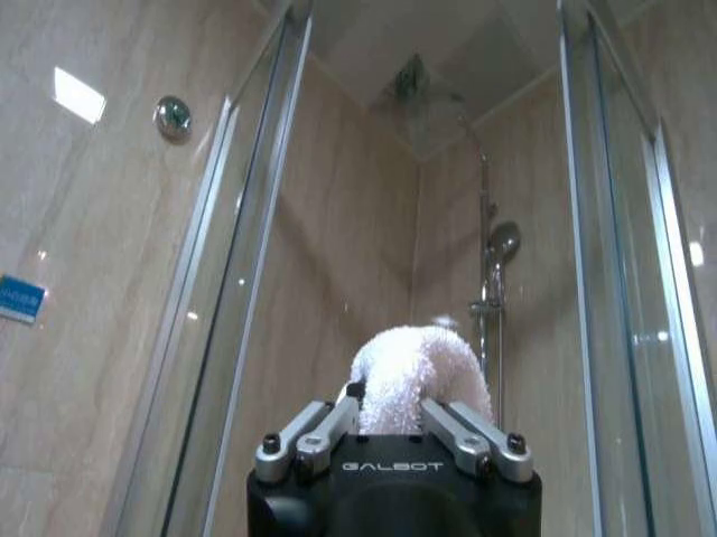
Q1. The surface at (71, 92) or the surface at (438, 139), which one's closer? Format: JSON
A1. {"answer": "surface at (71, 92)"}

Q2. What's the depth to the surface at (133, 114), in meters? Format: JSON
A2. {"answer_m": 0.950}

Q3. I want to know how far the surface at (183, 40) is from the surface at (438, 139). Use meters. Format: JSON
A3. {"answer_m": 0.992}

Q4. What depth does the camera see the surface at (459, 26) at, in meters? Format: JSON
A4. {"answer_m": 1.208}

